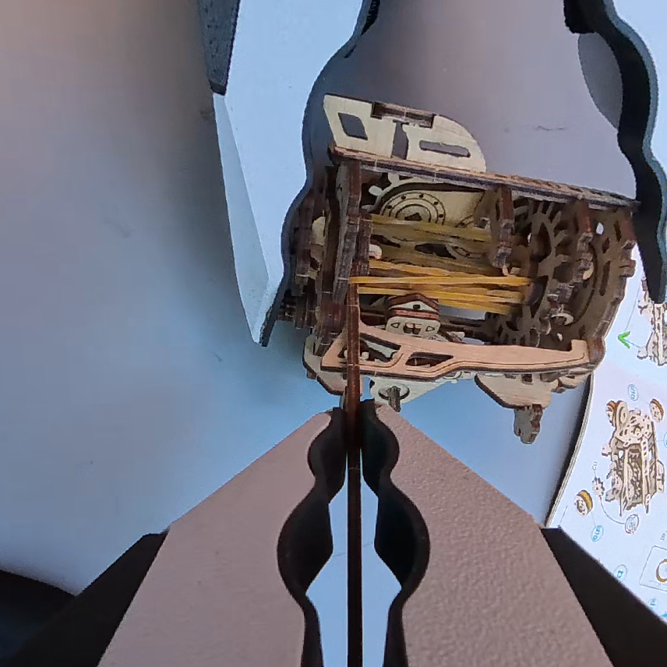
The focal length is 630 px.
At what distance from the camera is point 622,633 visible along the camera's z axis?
0.231ft

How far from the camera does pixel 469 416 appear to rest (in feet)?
0.834

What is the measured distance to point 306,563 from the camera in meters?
0.097

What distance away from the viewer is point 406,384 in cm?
17.5

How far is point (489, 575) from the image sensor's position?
0.266ft

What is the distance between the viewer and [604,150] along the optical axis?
0.962 ft

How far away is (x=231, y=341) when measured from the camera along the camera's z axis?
212 millimetres
